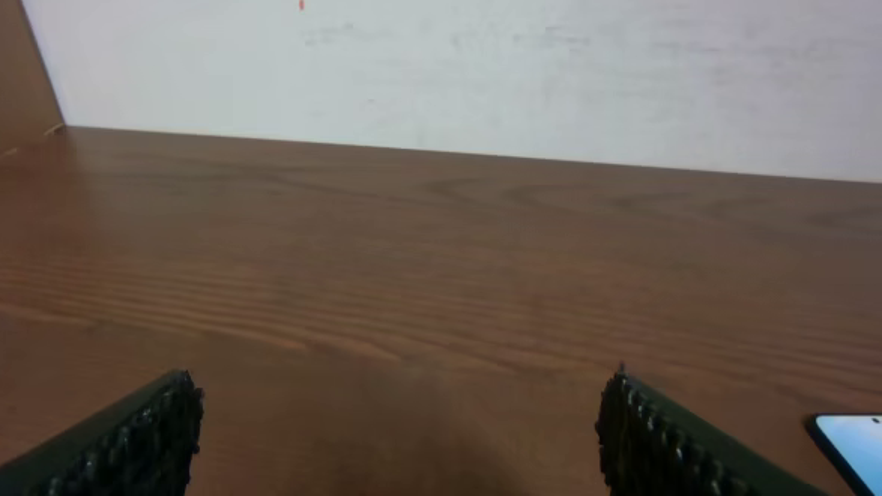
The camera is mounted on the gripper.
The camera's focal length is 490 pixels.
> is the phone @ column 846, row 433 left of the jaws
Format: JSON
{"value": false}
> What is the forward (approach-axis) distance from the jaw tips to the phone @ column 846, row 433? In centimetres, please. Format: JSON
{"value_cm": 12.3}
